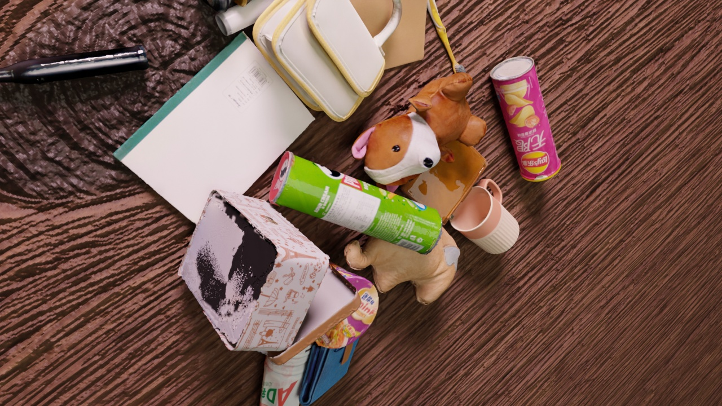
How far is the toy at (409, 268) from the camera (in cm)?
80.6
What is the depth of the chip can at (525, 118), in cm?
87.3
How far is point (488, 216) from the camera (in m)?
0.855
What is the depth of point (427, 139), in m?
0.676
